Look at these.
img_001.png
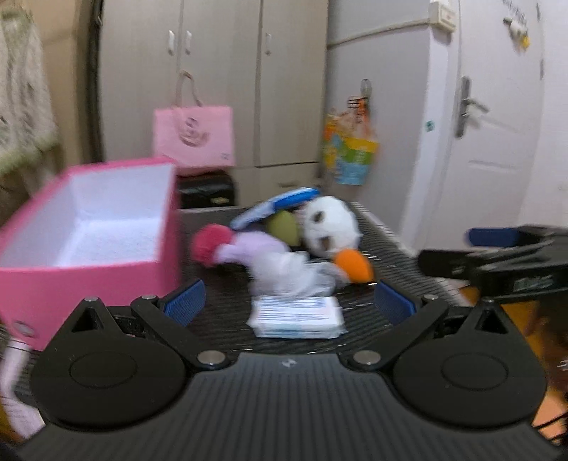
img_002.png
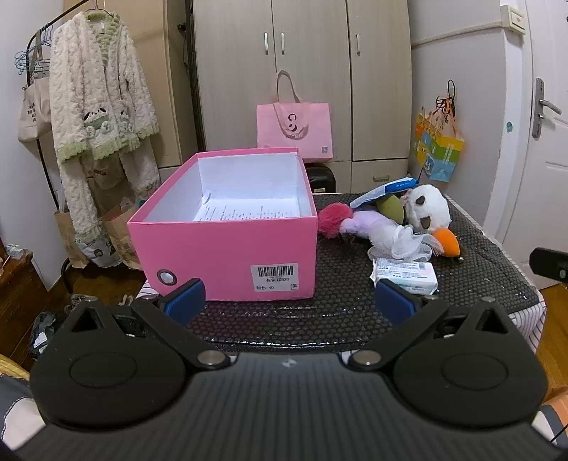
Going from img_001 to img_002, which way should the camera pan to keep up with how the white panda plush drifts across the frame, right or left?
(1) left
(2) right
2
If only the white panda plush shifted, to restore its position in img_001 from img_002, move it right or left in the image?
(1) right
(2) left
2
